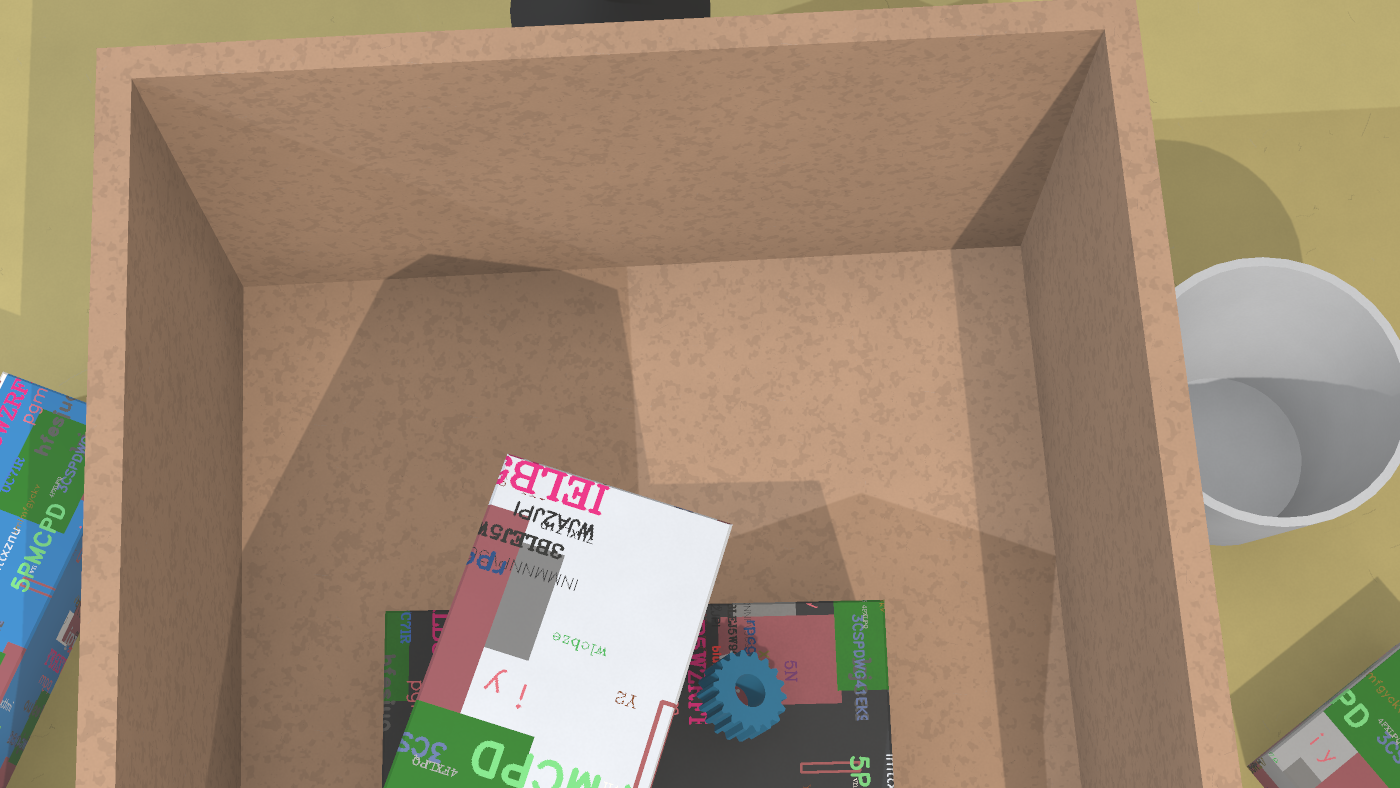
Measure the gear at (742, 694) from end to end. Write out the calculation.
Actual size ~ 2.7 cm
Opposite edges: (705, 720), (777, 672)
Size in pixels = sqrt((777 - 705)**2 + (720 - 672)**2) = 87 px
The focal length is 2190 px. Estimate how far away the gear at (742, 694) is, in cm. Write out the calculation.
Distance from the camera = focal length * actual size / size in pixels = 2190 * 2.7 / 87 = 68.0 cm
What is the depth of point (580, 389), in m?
0.774
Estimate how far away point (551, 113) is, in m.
0.665
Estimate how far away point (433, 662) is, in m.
0.599
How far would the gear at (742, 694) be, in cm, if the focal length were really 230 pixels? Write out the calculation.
Distance from the camera = focal length * actual size / size in pixels = 230 * 2.7 / 87 = 7.1 cm
